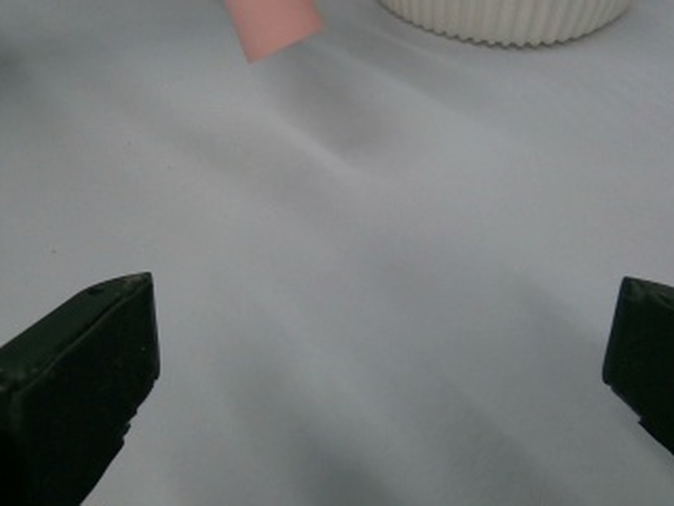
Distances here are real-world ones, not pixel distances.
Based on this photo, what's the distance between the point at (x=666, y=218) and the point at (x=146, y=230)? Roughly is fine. Roughly 19 cm in a straight line.
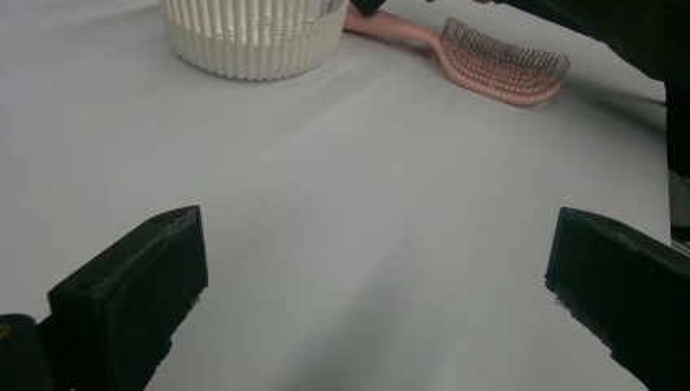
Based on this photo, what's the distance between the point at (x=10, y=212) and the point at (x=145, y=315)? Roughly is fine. Roughly 16 cm in a straight line.
